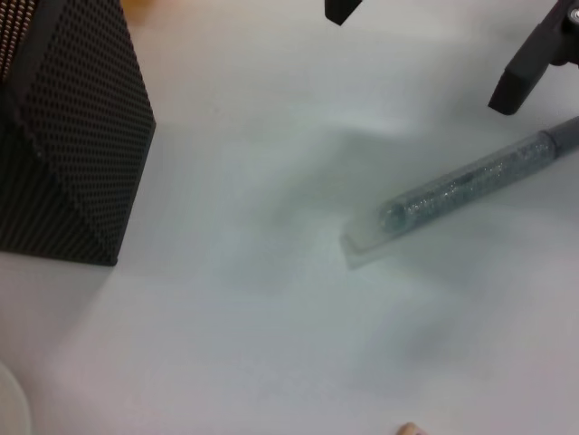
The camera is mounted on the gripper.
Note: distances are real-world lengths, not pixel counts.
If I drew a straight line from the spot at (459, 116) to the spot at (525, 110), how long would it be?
Straight line: 3.2 centimetres.
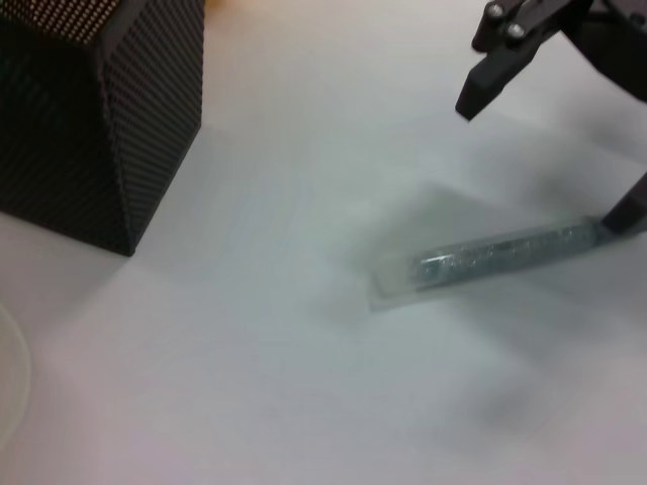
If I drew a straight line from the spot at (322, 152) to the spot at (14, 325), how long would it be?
Straight line: 14.3 centimetres.
